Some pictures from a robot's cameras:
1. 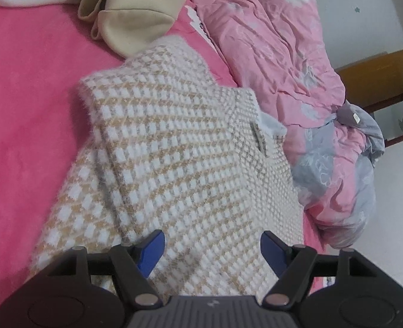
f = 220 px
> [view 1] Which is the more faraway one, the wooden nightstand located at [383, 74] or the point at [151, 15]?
the wooden nightstand located at [383, 74]
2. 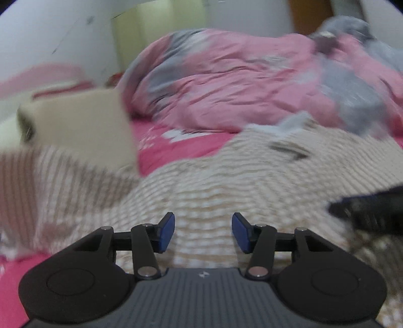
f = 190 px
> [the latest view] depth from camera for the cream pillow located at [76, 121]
25.3 cm
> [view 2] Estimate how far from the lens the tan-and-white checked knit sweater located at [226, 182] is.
24.6 cm
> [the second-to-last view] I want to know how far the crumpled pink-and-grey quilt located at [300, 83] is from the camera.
62.1 cm
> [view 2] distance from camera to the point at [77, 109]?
26.5 cm
